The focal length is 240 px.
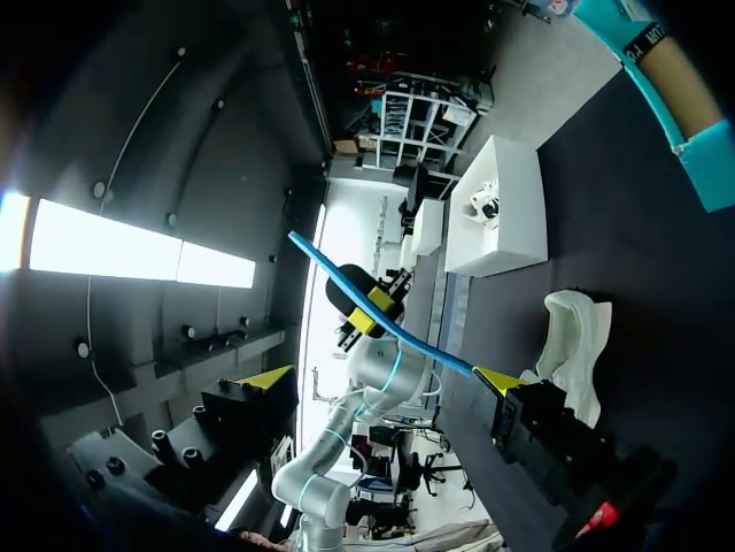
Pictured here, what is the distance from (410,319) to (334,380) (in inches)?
128.20

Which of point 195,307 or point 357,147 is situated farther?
point 357,147

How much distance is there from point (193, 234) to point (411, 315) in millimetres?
2693

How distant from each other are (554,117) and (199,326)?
4.327 meters

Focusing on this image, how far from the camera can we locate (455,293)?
1.100 meters

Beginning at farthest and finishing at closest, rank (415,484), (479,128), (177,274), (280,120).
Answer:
(280,120)
(479,128)
(415,484)
(177,274)

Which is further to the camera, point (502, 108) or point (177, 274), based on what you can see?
point (502, 108)

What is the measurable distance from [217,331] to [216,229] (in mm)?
1484

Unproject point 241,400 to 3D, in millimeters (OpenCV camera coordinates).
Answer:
(-47, 38, 62)

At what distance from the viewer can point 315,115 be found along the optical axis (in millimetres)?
3530

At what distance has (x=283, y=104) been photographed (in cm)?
272.3

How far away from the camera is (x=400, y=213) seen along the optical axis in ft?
15.066

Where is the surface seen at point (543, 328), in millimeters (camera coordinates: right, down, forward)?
(348, 99, 440)

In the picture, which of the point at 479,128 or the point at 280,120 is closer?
the point at 479,128

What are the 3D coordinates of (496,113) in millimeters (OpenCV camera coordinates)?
(1349, -2046, 2149)

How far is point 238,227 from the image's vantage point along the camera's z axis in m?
3.191

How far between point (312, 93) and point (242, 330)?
423.6cm

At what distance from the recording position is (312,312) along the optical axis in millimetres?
4840

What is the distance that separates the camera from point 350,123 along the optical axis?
117.07 inches

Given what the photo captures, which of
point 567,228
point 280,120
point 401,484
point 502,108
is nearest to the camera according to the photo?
point 567,228

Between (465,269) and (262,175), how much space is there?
4.083 m

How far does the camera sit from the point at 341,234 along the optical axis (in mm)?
4889

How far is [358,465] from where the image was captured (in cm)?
378.1
